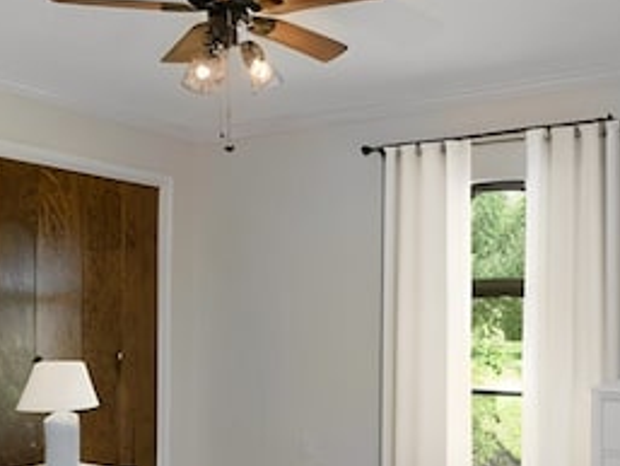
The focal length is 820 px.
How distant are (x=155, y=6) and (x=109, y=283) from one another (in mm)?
2648

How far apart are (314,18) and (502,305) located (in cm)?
196

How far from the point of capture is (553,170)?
4.21 metres

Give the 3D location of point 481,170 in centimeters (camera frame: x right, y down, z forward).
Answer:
(97, -34, 459)

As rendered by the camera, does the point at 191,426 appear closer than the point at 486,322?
No

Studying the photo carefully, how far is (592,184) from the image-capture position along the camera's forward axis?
4.10 m

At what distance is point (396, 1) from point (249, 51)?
32.3 inches

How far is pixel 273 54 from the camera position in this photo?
4084mm

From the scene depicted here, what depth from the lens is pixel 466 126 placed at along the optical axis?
15.2 ft

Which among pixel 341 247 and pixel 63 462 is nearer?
pixel 63 462

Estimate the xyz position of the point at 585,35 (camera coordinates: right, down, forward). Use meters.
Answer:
(1.22, -0.86, 3.64)

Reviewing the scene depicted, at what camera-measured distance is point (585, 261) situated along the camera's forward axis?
160 inches

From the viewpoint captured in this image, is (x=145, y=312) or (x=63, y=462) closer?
(x=63, y=462)

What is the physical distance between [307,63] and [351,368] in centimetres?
182

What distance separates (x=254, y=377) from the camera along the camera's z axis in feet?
17.4

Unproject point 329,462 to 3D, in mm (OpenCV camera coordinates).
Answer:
(122, 1425, 4940)

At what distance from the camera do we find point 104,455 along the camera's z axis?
16.1ft

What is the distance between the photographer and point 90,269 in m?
4.91

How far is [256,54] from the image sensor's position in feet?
9.24

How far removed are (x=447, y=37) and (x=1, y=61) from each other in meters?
2.15

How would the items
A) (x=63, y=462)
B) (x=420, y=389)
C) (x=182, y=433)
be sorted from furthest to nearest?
(x=182, y=433) → (x=420, y=389) → (x=63, y=462)

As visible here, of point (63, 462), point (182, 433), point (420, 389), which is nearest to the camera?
point (63, 462)

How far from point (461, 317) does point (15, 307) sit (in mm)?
2415
